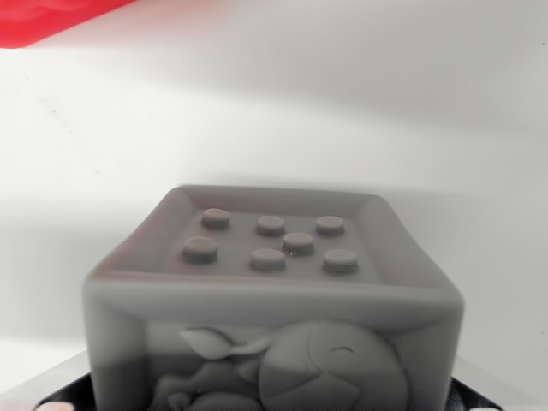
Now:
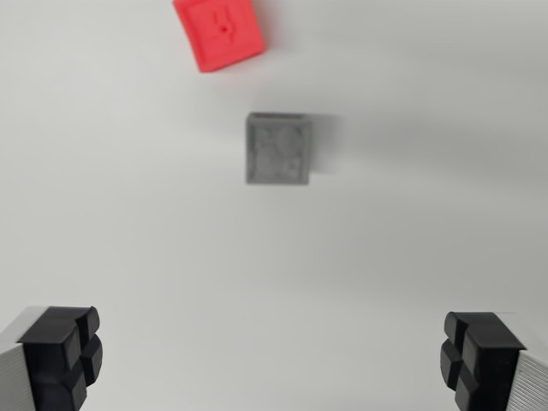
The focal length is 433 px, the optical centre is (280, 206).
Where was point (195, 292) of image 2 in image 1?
out of view
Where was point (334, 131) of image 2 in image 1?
[469, 251]
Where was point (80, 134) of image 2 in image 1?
out of view
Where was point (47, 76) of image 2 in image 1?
out of view
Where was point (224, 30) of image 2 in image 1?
out of view
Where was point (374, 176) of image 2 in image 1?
out of view
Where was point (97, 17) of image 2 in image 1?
out of view
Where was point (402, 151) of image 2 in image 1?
out of view
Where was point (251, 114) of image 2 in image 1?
[180, 196]
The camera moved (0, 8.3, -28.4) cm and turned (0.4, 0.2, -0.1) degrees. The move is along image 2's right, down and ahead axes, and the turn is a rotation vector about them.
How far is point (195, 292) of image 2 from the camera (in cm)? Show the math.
Match in image 1: out of view, so can't triangulate
Depth by eye ~ 44.7 cm
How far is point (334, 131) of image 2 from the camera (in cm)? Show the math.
Match in image 1: (469, 251)
Lens distortion: small
Without the rotation = (469, 251) rotated by (-0.4, -0.2, 0.1) degrees = (467, 254)
Parallax in x = 467 - 334 = 133 px
Pixels from centre = 467 - 280 = 187 px
Depth = (focal length * move right - pixels from centre * move ahead) / parallax = (433 * 0 - 187 * (-28.4)) / 133 = (0 - (-5310.8)) / 133 = 5310.8 / 133 = 39.9 cm
